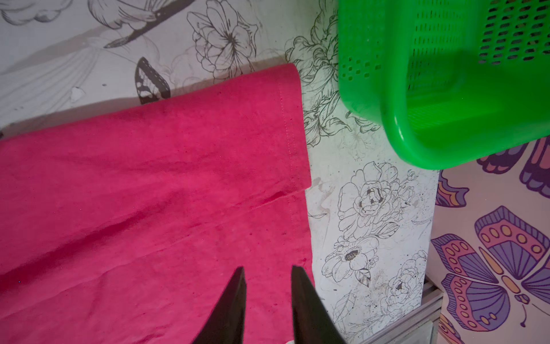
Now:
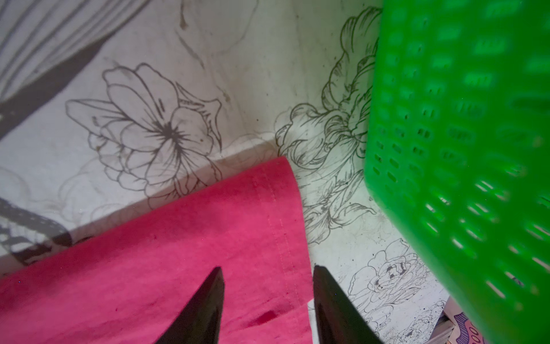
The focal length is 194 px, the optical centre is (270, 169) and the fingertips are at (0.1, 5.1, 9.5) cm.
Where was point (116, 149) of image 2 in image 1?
[204, 43]
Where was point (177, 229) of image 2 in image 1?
[228, 97]
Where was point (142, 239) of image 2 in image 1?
[210, 99]
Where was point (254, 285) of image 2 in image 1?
[270, 164]
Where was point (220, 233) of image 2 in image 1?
[252, 109]
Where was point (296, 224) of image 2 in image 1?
[298, 111]
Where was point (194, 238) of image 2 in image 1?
[237, 107]
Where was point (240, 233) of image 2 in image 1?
[263, 113]
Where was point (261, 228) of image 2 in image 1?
[276, 111]
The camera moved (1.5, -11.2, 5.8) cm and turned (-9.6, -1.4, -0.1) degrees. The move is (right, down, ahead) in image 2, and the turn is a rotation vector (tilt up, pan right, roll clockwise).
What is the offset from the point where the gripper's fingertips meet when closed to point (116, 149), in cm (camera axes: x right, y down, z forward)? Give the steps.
Same point in image 1: (204, 43)
Lens distortion: small, but non-square pixels can throw off triangulation
Depth ≈ 8.2 cm
Right of the camera = (x - centre x) * depth / focal length = (116 - 270) * 8.2 / 194 = -6.5 cm
Down from the camera = (y - centre y) * depth / focal length = (149 - 169) * 8.2 / 194 = -0.8 cm
Offset = (right, down, depth) - fingertips = (-6.5, -0.8, 8.2) - (0.1, 5.1, 9.5) = (-6.6, -5.9, -1.3) cm
Would the fingertips close on that exact spot? no
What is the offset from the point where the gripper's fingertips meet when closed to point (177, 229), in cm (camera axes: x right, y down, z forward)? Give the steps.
Same point in image 1: (228, 97)
Lens distortion: small, but non-square pixels can throw off triangulation
Depth ≈ 9.6 cm
Right of the camera ≈ -4.6 cm
Down from the camera ≈ 2.8 cm
Offset = (right, down, depth) - fingertips = (-4.6, 2.8, 9.6) - (0.1, 5.1, 9.5) = (-4.7, -2.3, 0.1) cm
Would the fingertips close on that exact spot? no
